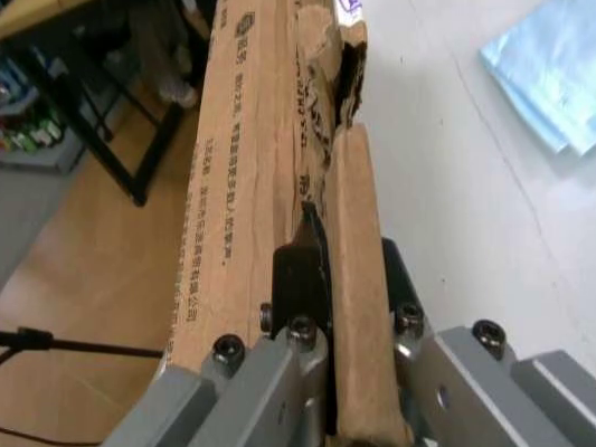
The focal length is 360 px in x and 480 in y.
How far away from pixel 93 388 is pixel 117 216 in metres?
0.653

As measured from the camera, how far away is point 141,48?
1.680 m

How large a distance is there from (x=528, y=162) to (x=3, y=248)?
262.8 centimetres

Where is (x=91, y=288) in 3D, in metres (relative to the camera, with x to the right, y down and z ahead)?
(-0.903, 0.214, 1.546)

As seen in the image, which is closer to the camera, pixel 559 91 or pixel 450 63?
pixel 559 91

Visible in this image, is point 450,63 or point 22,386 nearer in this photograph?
point 450,63

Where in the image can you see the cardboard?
(257, 127)

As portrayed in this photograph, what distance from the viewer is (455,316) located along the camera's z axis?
167 millimetres

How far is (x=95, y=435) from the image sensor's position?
3.911 ft

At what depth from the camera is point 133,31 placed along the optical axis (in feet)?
5.394

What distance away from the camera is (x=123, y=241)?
1.607m

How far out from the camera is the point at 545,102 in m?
0.185

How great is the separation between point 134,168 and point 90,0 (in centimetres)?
100.0

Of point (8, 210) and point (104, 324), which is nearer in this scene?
point (104, 324)

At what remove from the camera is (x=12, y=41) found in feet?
3.820

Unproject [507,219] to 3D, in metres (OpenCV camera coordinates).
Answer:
(0.101, -0.001, 0.177)

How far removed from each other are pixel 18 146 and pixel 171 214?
1.572 meters

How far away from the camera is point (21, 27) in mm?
1098
